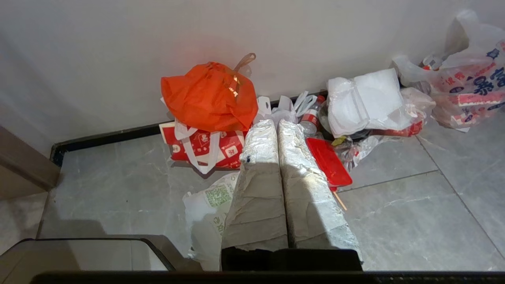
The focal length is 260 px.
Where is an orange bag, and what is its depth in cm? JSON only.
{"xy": [209, 96], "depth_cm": 60.6}
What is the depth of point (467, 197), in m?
0.738
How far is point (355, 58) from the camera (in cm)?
83.6
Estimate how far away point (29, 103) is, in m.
0.717
